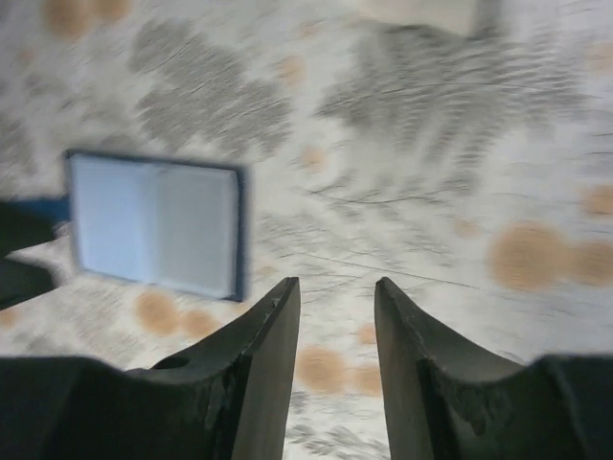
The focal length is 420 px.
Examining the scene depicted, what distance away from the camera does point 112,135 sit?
0.327 m

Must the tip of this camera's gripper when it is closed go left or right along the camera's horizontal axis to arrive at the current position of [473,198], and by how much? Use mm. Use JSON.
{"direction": "right", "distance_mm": 94}

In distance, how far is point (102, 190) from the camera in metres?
0.343

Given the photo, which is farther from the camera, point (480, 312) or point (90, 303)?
point (90, 303)

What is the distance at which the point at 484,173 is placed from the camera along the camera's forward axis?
0.812 feet

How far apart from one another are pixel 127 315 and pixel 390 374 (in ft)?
1.058

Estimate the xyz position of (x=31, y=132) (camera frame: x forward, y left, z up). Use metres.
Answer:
(0.352, 0.223, 0.079)

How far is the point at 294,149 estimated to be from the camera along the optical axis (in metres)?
0.283

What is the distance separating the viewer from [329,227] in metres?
0.289

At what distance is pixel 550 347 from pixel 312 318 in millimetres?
164

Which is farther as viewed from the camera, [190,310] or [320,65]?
[190,310]

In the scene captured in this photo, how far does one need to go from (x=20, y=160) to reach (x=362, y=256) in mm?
298

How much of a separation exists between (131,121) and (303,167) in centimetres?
13.8

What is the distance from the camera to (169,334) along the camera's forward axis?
14.11 inches

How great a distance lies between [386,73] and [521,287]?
0.528ft

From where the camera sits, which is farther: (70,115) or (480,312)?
(70,115)

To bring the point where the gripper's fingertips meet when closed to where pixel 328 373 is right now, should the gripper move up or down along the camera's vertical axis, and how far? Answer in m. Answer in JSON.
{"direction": "down", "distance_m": 0.091}

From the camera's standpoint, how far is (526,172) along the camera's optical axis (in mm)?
240

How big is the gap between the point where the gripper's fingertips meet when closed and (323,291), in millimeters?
156

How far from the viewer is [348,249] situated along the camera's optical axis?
0.288 metres

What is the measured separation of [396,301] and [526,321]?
7.62 inches

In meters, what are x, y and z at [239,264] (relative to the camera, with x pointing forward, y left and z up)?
(0.316, 0.049, -0.026)

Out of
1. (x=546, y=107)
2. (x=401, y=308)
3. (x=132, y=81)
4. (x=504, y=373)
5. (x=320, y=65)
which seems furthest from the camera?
(x=132, y=81)

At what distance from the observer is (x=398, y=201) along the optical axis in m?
0.269

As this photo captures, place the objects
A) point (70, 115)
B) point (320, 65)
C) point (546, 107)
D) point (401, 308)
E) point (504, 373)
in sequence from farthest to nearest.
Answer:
point (70, 115) > point (320, 65) > point (546, 107) > point (401, 308) > point (504, 373)

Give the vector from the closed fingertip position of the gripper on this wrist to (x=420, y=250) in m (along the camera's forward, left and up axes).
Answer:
(0.123, -0.066, 0.006)

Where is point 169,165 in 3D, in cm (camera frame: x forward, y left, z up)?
(31.8, 10.2, 4.8)
